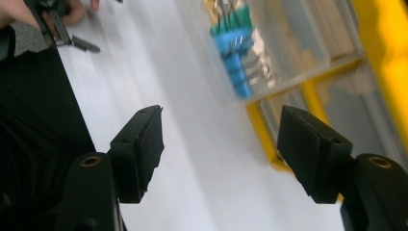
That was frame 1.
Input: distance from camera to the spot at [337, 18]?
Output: 0.205 meters.
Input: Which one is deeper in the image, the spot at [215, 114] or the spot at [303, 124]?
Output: The spot at [215, 114].
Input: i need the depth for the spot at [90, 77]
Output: 0.408 meters.
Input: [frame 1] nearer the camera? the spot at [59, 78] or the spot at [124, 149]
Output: The spot at [124, 149].
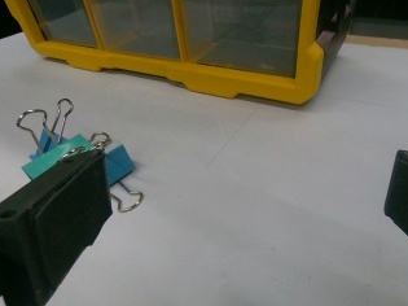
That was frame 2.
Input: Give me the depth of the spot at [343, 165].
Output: 0.187 meters.
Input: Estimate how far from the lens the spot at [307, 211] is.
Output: 0.162 meters.
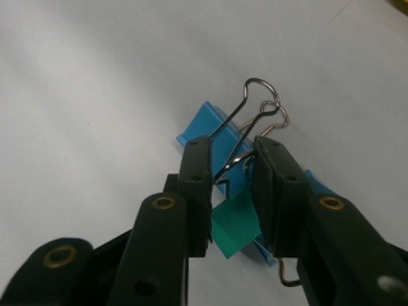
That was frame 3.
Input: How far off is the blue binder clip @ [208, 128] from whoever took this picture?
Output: 0.124 meters.
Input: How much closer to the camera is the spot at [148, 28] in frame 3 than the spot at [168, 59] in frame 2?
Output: 0.129 meters.
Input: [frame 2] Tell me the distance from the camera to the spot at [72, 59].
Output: 0.373 meters.
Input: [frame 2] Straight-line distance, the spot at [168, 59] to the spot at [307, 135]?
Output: 0.169 meters.
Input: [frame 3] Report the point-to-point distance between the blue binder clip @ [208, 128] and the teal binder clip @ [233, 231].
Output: 0.048 meters.
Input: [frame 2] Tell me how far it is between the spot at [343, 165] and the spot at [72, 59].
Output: 0.349 meters.
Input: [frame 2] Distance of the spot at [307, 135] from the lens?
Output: 0.217 meters.
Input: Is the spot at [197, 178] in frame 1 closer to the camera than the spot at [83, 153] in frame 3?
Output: No.
